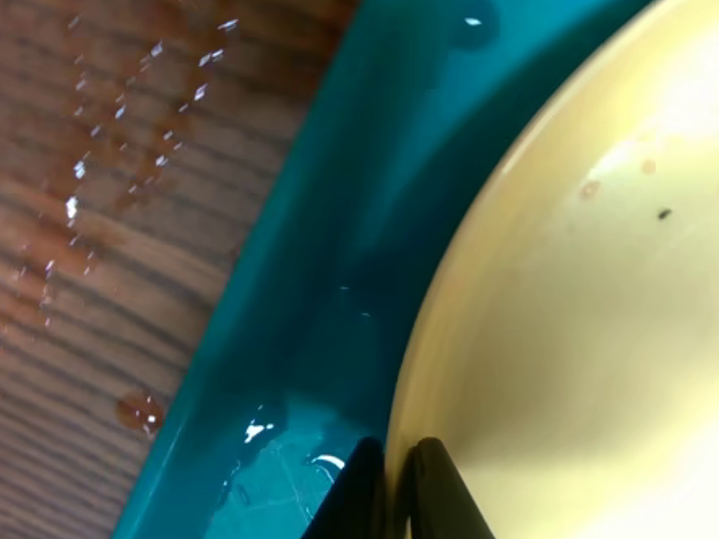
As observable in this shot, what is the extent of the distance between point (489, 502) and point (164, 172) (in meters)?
0.09

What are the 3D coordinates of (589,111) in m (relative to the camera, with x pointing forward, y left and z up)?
(0.087, -0.039, 0.027)

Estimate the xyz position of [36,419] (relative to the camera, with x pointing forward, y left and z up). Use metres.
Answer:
(0.112, 0.066, -0.031)

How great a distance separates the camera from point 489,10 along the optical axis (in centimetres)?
8.7

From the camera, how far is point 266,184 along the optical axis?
9.7 centimetres

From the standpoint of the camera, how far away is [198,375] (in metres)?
0.11

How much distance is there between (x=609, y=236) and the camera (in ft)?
0.30

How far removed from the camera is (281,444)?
0.352ft

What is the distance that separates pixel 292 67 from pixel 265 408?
0.06m

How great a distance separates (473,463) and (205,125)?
0.08 m

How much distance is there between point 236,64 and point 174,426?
0.233ft

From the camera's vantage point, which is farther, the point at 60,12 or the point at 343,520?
the point at 60,12

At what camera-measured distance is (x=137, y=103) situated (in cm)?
9.6

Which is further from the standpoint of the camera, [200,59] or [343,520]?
[200,59]

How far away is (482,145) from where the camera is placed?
0.302 feet

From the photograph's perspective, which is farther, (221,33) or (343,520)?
(221,33)

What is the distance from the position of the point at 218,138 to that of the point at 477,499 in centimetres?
8.6

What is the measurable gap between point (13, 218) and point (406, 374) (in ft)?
0.26

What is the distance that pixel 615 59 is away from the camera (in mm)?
85

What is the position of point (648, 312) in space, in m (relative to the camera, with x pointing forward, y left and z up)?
(0.093, -0.053, -0.008)

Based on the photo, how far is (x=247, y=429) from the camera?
107mm
